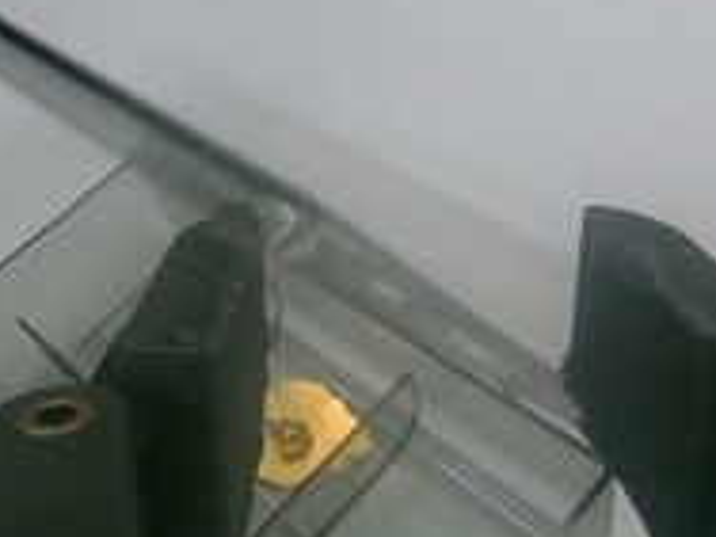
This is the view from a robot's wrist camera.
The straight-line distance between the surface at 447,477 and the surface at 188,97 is 8.4in.
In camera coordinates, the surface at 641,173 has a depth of 10.7in.
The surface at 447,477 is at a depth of 8.7in.
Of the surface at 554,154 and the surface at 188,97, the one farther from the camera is the surface at 188,97.
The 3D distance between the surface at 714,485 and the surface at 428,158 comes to 9.1in.
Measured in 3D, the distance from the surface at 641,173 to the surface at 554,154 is 1.2in.
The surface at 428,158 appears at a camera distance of 11.8in.
